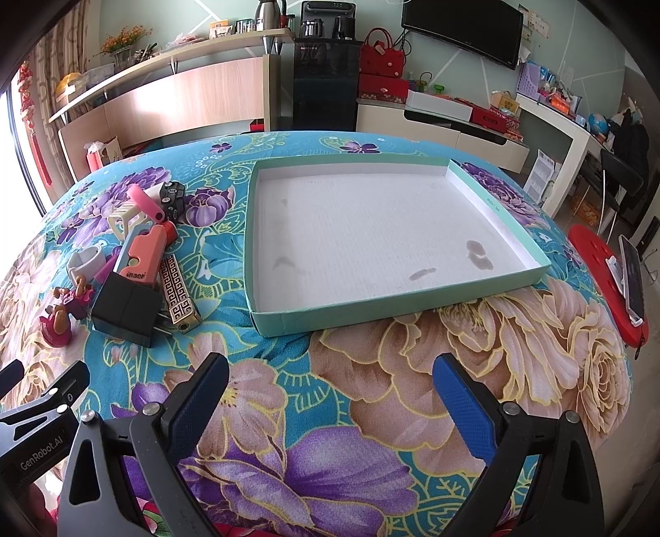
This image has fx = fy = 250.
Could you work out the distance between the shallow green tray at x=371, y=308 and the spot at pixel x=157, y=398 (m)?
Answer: Around 0.161 m, point to point.
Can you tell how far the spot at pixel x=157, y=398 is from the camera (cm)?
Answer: 13.1 cm, roughly.
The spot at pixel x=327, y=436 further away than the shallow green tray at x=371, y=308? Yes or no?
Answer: no
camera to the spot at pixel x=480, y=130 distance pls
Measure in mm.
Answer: The camera is 1172 mm from the spot at pixel x=480, y=130.
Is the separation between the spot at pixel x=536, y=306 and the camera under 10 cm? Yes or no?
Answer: no
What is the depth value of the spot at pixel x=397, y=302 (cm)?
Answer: That's 16.6 cm.
